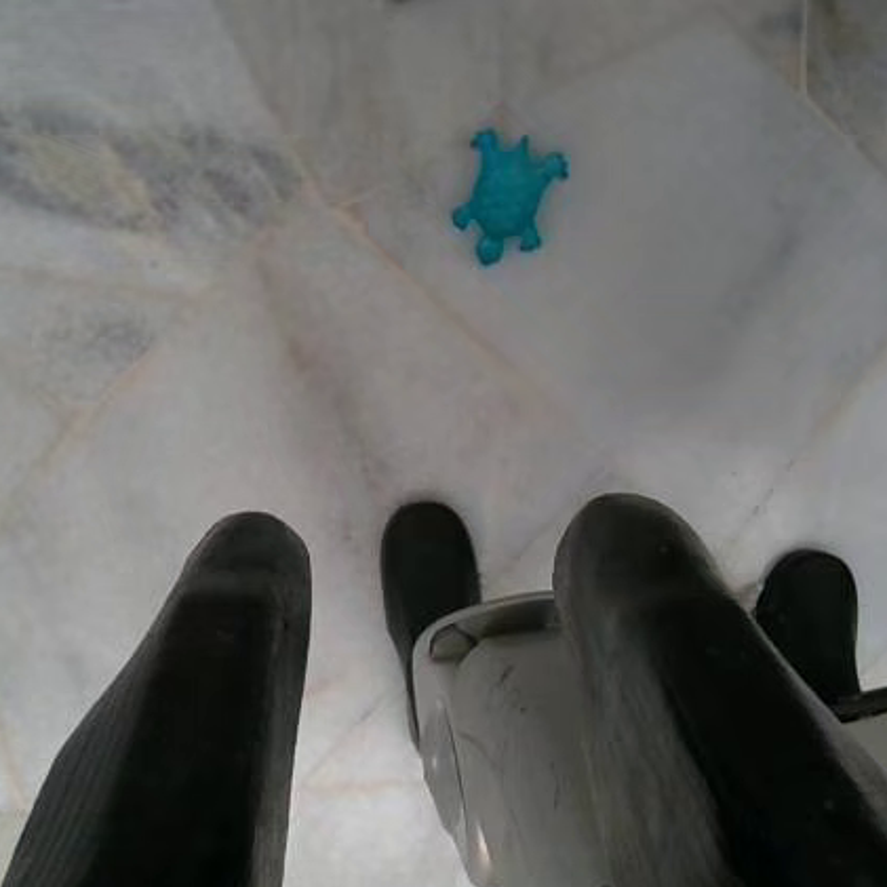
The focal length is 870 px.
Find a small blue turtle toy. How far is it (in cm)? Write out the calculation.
Position in the image: (510, 180)
Edge pixels: (492, 264), (525, 138)
Apparent span = √((525 - 492)² + (264 - 138)²) = 130 px
True span ≈ 9.2 cm
Distance from the camera = focal length · true span / apparent span = 870 · 9.2 / 130 = 61.6 cm
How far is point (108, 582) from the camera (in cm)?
64.7
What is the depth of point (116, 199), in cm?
63.1
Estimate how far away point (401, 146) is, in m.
0.627
